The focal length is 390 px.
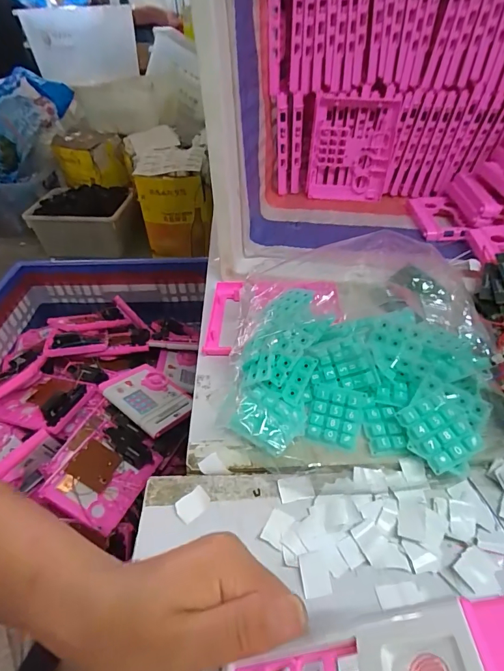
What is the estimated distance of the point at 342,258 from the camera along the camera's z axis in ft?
1.789

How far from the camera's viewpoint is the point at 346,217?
66.0 cm

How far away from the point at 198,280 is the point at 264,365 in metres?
0.784

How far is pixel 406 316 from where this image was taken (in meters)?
0.420

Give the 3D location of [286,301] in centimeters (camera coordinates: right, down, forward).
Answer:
(3.8, -3.8, 43.0)

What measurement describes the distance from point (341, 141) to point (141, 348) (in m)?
0.600

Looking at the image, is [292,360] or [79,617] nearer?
[79,617]

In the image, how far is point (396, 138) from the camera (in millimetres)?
656

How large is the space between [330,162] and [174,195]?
1.046 meters

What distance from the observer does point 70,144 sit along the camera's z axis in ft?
6.562

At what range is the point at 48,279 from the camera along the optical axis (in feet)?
3.673

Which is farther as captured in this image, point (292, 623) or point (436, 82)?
point (436, 82)

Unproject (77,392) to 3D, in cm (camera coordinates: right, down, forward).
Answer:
(-34.9, 11.4, 78.5)

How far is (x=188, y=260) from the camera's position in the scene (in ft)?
3.567

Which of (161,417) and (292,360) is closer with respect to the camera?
(292,360)

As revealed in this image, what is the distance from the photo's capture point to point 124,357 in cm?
93.0

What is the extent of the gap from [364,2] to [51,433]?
856mm

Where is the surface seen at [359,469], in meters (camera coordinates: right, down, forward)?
(0.095, 0.118, 0.345)

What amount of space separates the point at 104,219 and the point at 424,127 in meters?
1.463

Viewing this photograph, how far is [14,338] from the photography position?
3.426ft

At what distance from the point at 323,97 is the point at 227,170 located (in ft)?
0.824

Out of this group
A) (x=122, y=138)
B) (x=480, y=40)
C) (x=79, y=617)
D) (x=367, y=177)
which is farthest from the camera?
(x=122, y=138)

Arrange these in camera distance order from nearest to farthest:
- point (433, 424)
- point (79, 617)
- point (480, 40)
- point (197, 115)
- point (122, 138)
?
point (79, 617)
point (433, 424)
point (480, 40)
point (122, 138)
point (197, 115)
